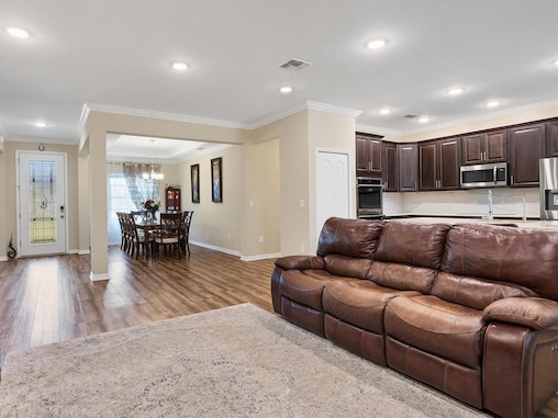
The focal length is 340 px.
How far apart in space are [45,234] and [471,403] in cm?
872

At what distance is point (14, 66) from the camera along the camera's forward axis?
3557 millimetres

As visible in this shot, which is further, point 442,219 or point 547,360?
point 442,219

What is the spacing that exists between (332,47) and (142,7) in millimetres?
1840

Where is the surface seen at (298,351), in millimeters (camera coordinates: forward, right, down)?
(2759, 148, 1152)

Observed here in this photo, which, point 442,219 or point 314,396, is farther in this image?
point 442,219

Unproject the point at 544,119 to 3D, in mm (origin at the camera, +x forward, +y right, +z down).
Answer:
(5673, 4210, -1441)

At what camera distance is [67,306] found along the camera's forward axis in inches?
152

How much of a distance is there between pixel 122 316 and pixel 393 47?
13.1 ft

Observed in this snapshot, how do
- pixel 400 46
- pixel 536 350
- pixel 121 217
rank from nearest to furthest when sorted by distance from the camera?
pixel 536 350, pixel 400 46, pixel 121 217

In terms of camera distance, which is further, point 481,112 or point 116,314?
point 481,112

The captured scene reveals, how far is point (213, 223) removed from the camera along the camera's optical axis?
28.9 feet

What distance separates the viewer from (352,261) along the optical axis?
334 centimetres

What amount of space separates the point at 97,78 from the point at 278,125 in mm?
3049

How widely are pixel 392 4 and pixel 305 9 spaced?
2.26ft

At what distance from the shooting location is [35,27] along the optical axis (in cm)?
280

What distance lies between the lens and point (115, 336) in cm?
301

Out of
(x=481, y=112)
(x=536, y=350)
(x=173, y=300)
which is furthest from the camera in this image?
(x=481, y=112)

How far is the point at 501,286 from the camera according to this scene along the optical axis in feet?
7.77

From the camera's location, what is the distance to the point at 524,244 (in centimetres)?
237

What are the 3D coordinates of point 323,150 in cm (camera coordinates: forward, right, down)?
(555, 71, -95)

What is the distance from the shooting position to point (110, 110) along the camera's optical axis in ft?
16.9

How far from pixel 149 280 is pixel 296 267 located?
2820mm
